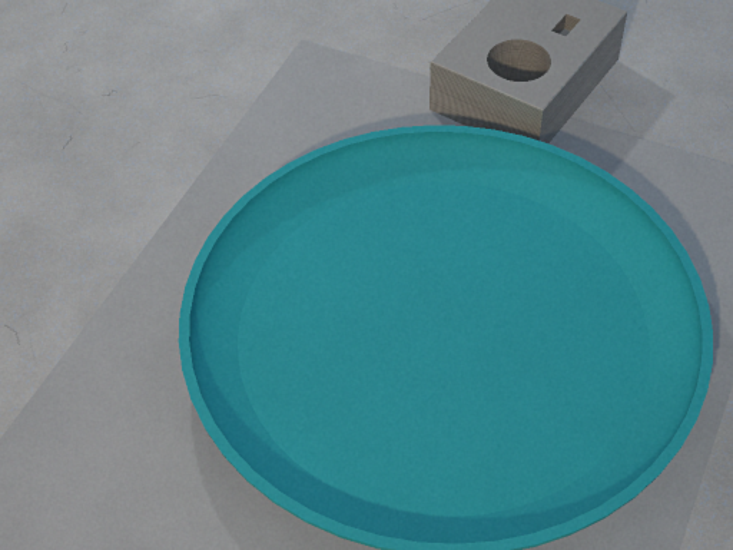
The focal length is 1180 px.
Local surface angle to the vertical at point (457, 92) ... 0°
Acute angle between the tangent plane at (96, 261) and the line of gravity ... 90°
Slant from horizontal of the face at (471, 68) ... 0°
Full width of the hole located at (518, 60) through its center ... 30mm
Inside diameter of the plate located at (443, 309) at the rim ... 204mm
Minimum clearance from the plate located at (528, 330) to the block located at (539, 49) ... 8mm
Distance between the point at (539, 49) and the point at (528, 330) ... 150mm
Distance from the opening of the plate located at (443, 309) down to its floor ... 15mm
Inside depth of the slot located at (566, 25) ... 9mm
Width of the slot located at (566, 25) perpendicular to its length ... 8mm
